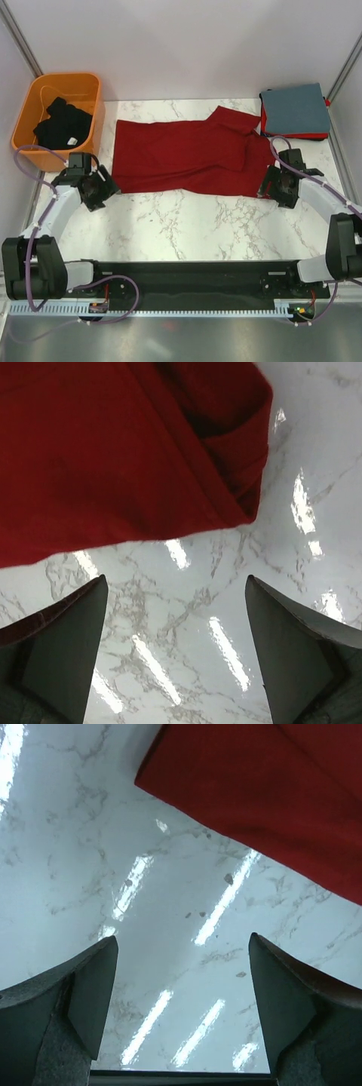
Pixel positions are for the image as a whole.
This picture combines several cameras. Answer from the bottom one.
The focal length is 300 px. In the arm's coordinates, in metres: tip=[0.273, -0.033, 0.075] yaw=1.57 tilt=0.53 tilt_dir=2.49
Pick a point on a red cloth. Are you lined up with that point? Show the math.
Red cloth: pixel (302, 799)
Where the gripper would land: (151, 892)
Error right in the image ≈ 0.110 m
Error up in the image ≈ 0.057 m
Image right, in the arm's axes = (cos(yaw), sin(yaw)) = (cos(1.57), sin(1.57)) = (0.001, 1.000)
Image up, in the arm's axes = (-sin(yaw), cos(yaw)) = (-1.000, 0.001)
Move = error right · image right + error up · image up = 0.110 · (0.001, 1.000) + 0.057 · (-1.000, 0.001) = (-0.057, 0.110) m
New position = tip + move = (0.273, -0.033) + (-0.057, 0.110) = (0.216, 0.077) m
Length of the move = √((-0.057)² + 0.110²) = 0.124 m
Lined up (within 0.02 m)? 0.124 ≥ 0.02, so no
